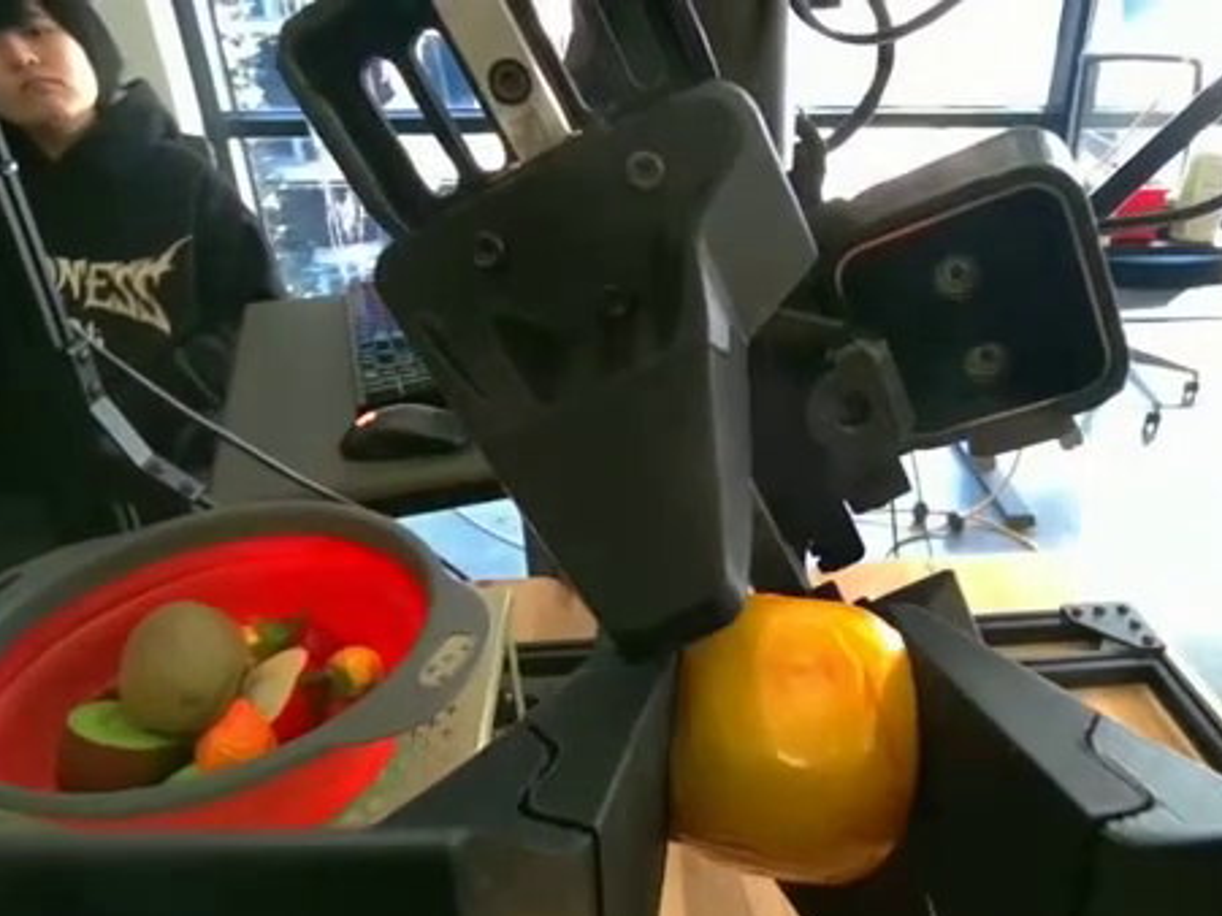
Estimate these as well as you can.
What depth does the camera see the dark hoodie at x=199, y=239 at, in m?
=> ~1.342 metres.
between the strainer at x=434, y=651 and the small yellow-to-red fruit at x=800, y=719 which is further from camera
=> The strainer.
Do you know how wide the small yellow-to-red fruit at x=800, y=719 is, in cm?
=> ~2.3 centimetres.
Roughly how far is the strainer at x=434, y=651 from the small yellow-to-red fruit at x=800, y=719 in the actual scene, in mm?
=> ~310 millimetres.
